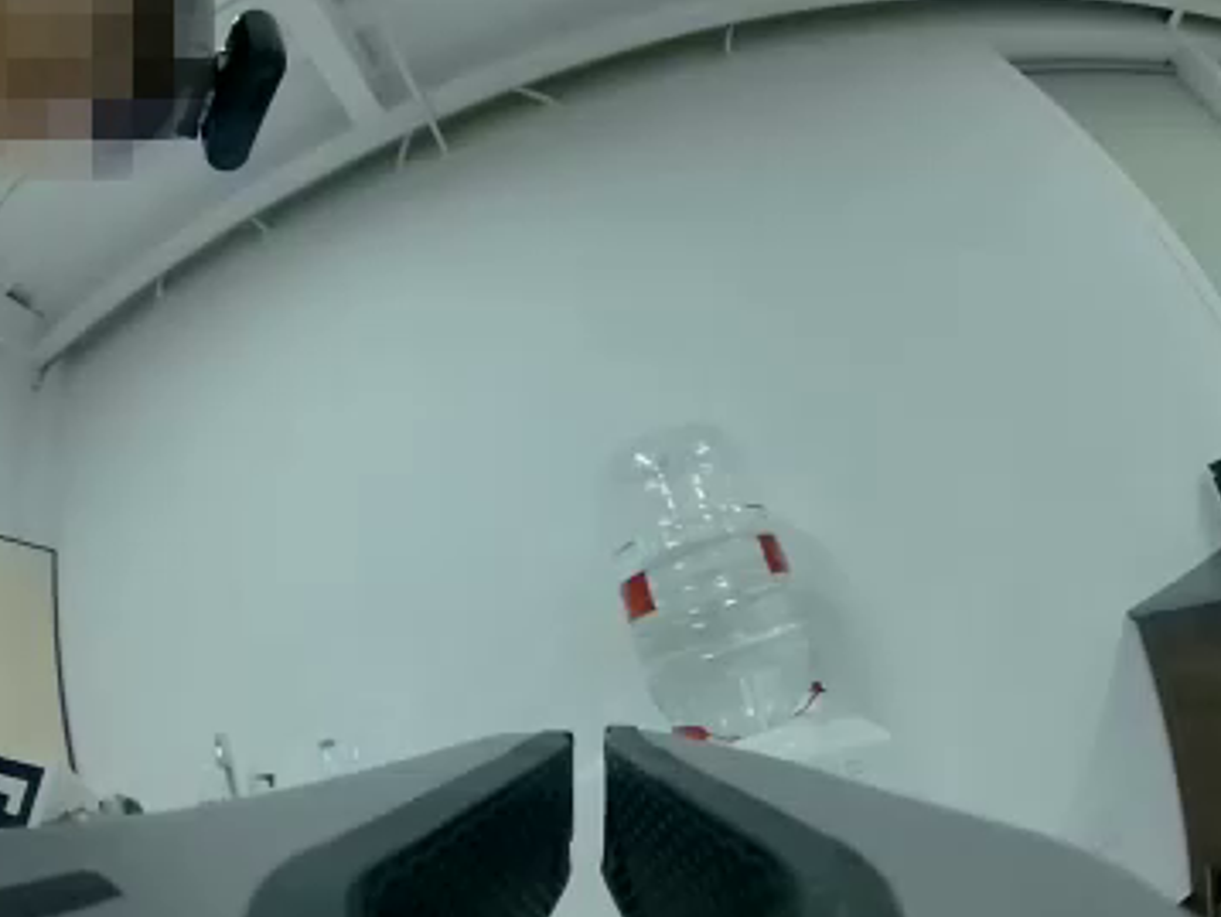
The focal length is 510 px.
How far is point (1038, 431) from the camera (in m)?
0.862
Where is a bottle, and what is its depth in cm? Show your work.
Pixel: (707, 598)
Edges: (626, 607), (786, 561)
Size in pixels = sqrt((786 - 626)**2 + (607 - 561)**2) = 166 px
True size ~ 23.0 cm
Depth = focal length * true size / size in pixels = 510 * 23.0 / 166 = 70.7 cm
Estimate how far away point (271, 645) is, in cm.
106.5
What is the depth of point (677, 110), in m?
1.362
